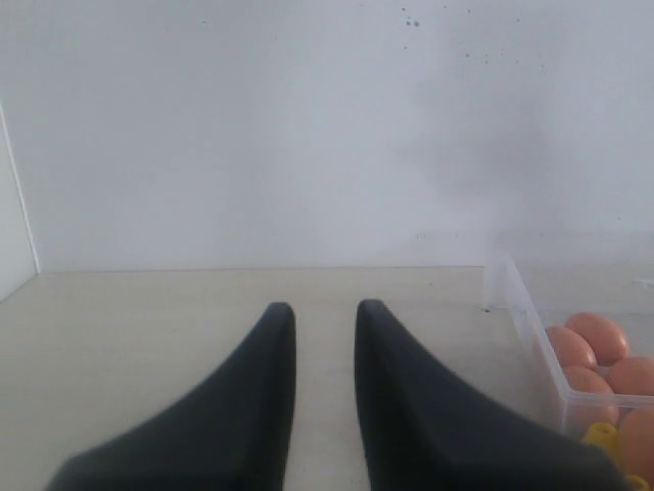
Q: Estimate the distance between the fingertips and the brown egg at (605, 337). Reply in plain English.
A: Distance from the claw tips to the brown egg at (605, 337) is estimated at 424mm.
